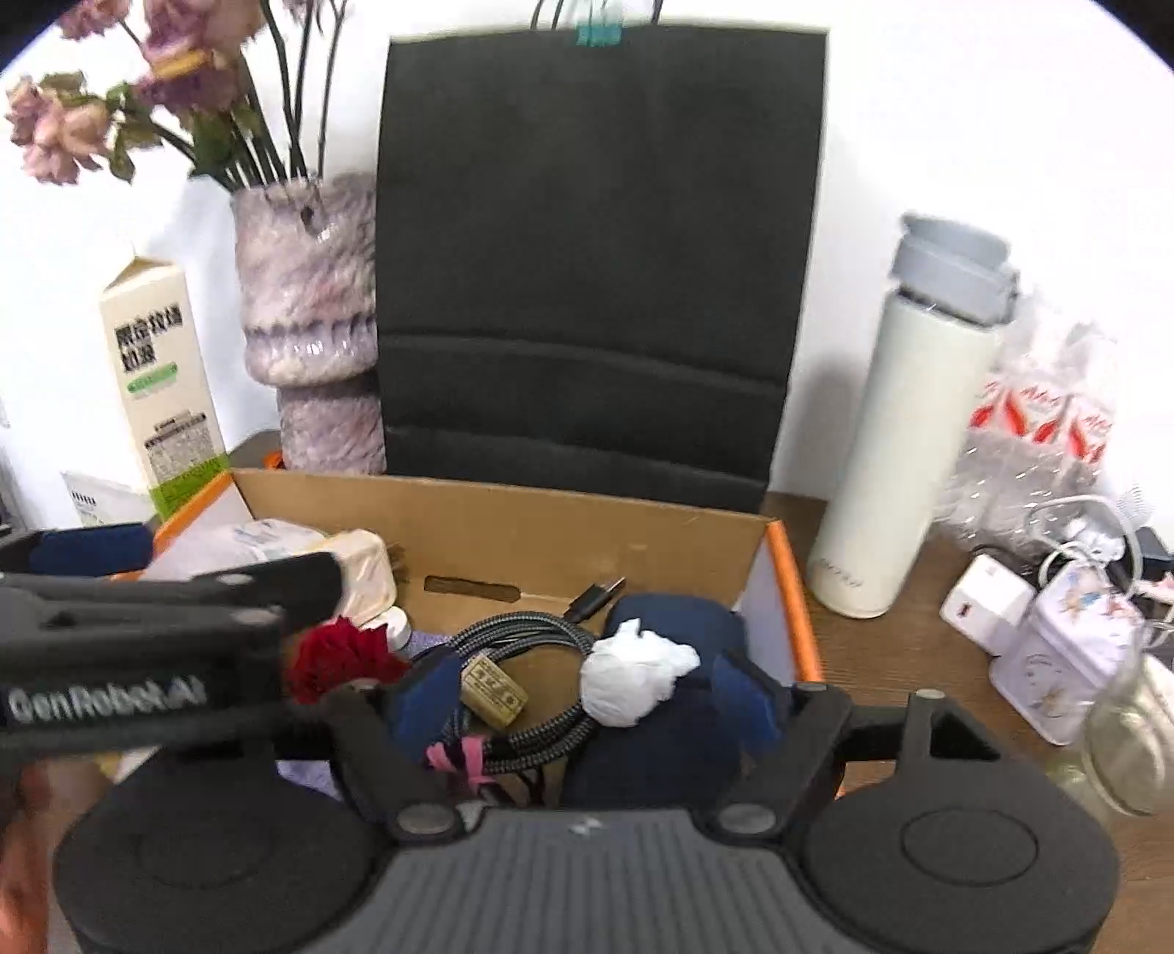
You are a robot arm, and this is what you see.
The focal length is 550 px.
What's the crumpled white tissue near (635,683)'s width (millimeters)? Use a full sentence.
The span of the crumpled white tissue near (635,683) from edge to edge is 41 mm.

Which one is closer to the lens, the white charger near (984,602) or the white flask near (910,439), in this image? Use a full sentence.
When the white charger near (984,602) and the white flask near (910,439) are compared by distance to the camera, the closer is the white flask.

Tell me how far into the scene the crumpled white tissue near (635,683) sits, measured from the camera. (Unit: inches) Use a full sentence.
The camera is separated from the crumpled white tissue near (635,683) by 7.8 in.

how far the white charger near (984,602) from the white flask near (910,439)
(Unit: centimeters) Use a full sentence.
The real-world distance between the white charger near (984,602) and the white flask near (910,439) is approximately 13.4 cm.

